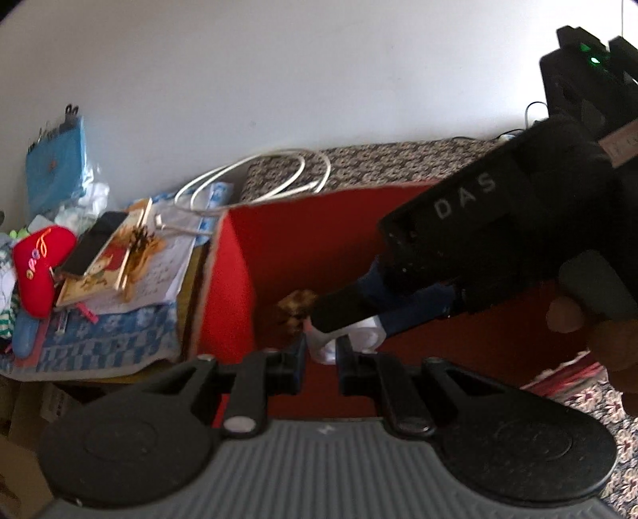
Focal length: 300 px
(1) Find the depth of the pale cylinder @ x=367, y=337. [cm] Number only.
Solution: 17.8
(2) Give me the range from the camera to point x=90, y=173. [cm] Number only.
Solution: 46.4
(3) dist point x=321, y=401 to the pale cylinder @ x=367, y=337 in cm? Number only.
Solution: 9.2
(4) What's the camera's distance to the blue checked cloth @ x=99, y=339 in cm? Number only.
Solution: 30.4
